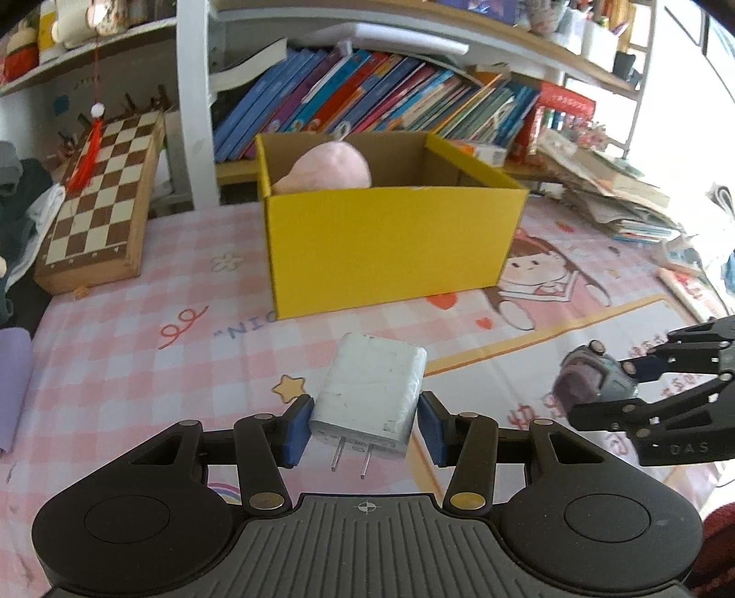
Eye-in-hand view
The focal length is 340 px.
The segment joining the point at (291,342) and the pink checked table mat at pixel (138,350) has a length of 0.144 m.
The estimated distance from the yellow box at pixel (390,249) to the white charger at pixel (369,396) is 0.173 m.
Relative to the camera, the yellow box at pixel (390,249) sits at a depth of 0.283 m.
In this image, the depth of the white charger at pixel (369,396) is roughly 0.135 m.
The distance from the point at (452,342) to the point at (384,461) is 0.129 m.
